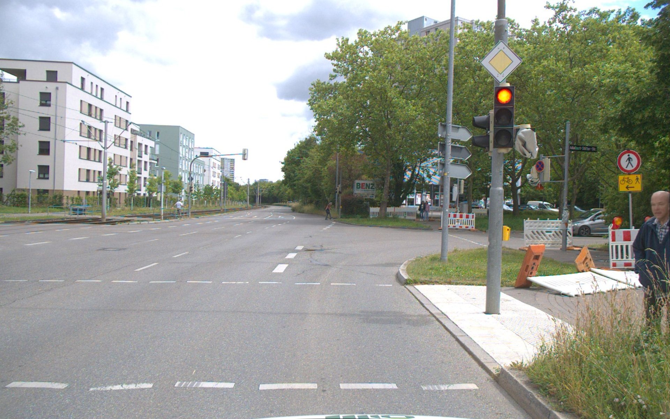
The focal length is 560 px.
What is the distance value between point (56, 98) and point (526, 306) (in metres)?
73.7

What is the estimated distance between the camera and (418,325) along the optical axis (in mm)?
7262

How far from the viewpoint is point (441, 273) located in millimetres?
11692

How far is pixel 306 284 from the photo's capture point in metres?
10.9

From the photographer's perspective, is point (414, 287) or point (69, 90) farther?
point (69, 90)

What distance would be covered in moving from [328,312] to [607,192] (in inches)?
584

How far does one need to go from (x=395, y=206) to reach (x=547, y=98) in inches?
630

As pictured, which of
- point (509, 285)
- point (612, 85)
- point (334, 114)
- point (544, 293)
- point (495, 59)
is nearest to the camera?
point (495, 59)

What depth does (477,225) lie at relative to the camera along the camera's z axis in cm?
3879

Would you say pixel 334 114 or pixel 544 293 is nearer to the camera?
pixel 544 293

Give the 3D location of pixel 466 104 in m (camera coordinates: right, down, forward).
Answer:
(9.70, -7.42, 43.24)

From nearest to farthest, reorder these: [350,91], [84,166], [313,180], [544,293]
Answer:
[544,293], [350,91], [313,180], [84,166]

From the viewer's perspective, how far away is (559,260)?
1596cm

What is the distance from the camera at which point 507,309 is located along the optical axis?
8198 millimetres

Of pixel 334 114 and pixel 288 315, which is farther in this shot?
pixel 334 114

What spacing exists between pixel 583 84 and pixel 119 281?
2741cm

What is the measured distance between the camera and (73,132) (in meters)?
72.2

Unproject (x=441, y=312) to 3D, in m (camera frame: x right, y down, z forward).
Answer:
(1.46, 1.46, 8.10)

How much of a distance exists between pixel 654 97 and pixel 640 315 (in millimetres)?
13578

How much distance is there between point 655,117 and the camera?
15.6 m

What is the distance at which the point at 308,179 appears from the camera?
70.7 metres

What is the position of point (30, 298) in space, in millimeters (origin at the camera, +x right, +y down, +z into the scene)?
(-4982, 1403, 9047)

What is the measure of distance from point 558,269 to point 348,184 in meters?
45.1
